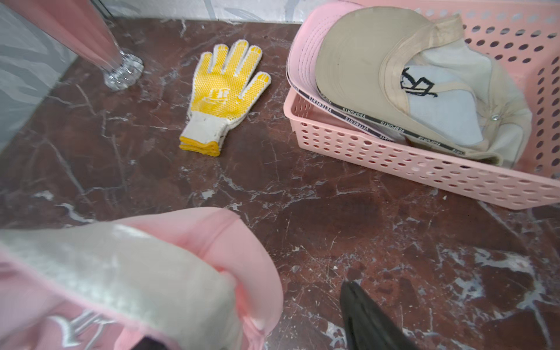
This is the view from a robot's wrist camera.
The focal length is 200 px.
How far does the spot at pixel (444,323) sit from the spot at pixel (283,135)? Answer in a sentence. Answer: A string stretched from the spot at pixel (283,135) to the spot at pixel (444,323) would measure 28.8 centimeters.
How far does the spot at pixel (483,110) sit from the spot at pixel (308,33)? Answer in a sentence. Answer: A string stretched from the spot at pixel (308,33) to the spot at pixel (483,110) would measure 23.0 centimeters.
How far does the spot at pixel (367,19) sit from the spot at pixel (397,137)? Answer in a sentence. Answer: A string stretched from the spot at pixel (397,137) to the spot at pixel (367,19) would measure 15.2 centimeters.
Determine whether the spot at pixel (183,105) is positioned at a distance of less than 60 centimeters from the camera. Reply YES or NO. Answer: YES.
